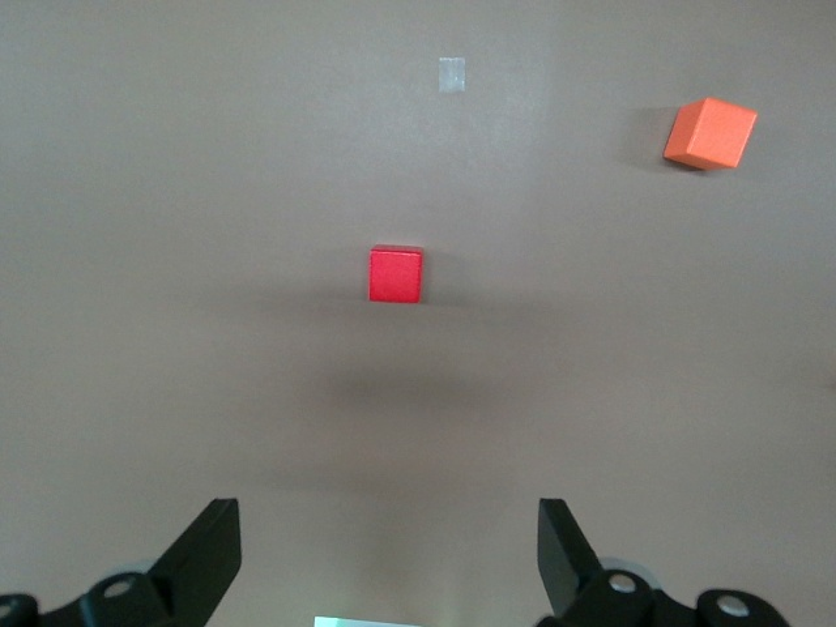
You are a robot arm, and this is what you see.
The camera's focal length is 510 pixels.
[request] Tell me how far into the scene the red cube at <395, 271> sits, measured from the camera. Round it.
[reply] 47 centimetres
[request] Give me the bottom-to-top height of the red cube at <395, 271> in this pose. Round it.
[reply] 5 centimetres
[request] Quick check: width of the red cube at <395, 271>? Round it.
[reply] 5 centimetres
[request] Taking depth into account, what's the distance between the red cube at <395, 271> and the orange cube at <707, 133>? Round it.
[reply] 30 centimetres
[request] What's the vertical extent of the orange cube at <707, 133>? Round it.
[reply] 4 centimetres
